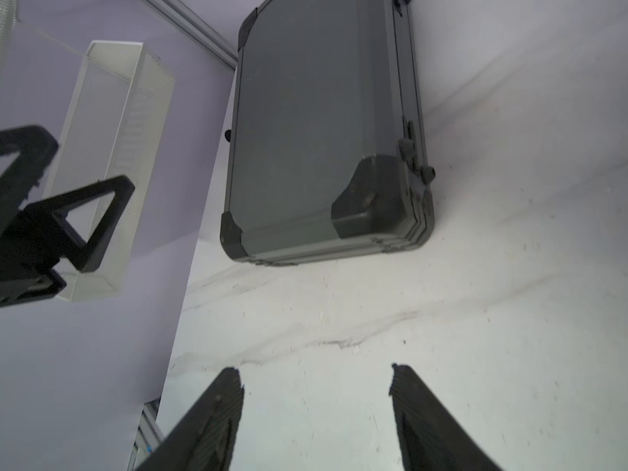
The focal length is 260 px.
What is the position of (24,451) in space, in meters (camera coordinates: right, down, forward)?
(-0.470, 0.326, 0.430)

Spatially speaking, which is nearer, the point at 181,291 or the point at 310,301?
the point at 310,301

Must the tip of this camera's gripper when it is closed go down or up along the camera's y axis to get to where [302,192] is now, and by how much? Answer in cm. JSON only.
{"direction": "up", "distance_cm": 8.4}

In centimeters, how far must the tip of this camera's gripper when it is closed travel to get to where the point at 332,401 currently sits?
22.0

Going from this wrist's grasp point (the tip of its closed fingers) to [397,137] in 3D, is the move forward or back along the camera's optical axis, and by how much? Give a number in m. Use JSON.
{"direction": "forward", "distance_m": 0.112}

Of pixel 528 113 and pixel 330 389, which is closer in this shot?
pixel 528 113

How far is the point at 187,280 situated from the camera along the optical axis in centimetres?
57.6

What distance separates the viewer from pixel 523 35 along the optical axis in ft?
0.764

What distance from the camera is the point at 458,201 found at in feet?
0.792

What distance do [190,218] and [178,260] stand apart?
8.6 cm

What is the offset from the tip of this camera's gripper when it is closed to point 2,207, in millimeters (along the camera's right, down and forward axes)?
(-166, -63, 44)

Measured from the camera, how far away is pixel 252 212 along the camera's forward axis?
27.2 centimetres

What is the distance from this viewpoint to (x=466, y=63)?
10.24 inches

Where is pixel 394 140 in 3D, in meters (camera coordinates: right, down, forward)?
(0.062, -0.068, 0.202)

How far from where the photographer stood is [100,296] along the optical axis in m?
0.358

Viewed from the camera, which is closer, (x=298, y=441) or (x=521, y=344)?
(x=521, y=344)

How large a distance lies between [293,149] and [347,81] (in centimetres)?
7.2

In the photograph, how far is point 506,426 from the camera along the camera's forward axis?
0.631ft

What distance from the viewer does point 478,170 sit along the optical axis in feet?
0.771

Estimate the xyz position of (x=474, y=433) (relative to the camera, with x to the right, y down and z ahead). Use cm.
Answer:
(12.2, 14.0, 20.3)

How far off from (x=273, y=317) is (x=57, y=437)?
45.5 centimetres

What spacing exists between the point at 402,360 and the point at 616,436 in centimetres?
13.2

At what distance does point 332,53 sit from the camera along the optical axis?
23.9cm

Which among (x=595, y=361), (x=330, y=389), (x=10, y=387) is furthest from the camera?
(x=10, y=387)

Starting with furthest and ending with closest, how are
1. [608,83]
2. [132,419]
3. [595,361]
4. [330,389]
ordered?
[132,419], [330,389], [608,83], [595,361]

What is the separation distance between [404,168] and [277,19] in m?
0.255

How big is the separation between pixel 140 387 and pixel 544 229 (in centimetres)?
69.1
